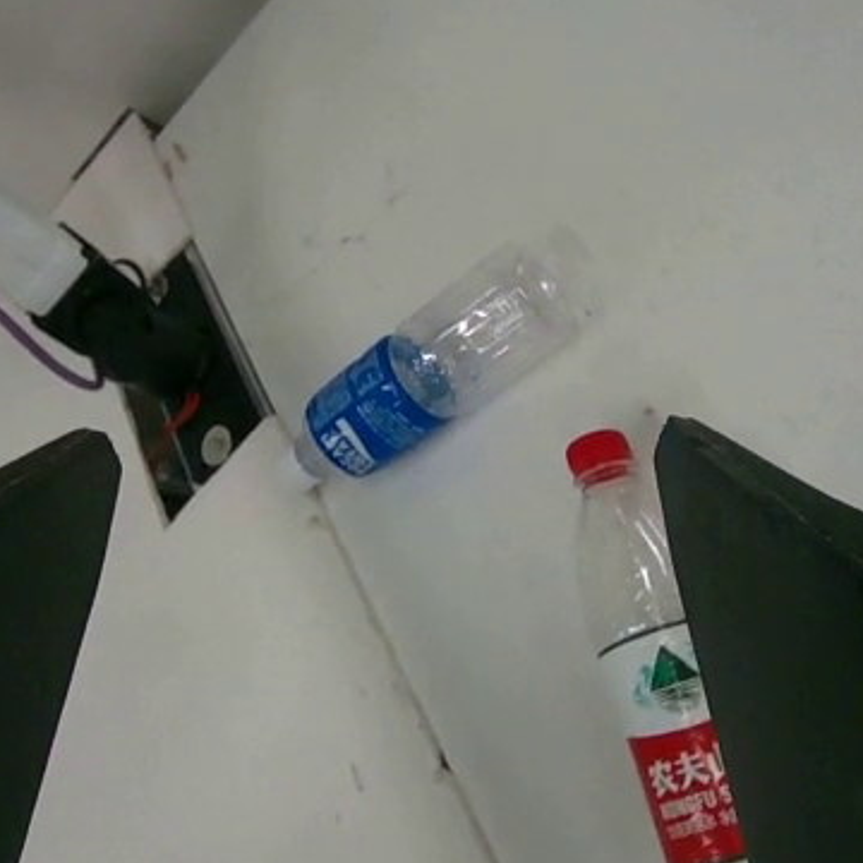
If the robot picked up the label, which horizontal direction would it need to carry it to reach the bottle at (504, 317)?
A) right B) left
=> A
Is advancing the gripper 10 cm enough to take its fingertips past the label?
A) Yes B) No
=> B
